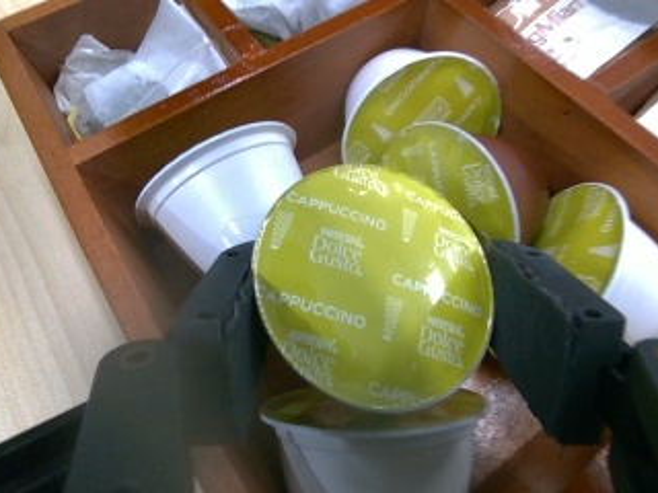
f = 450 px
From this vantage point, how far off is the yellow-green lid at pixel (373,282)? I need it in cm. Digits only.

7.5

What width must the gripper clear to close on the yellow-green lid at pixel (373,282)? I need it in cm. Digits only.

4.4

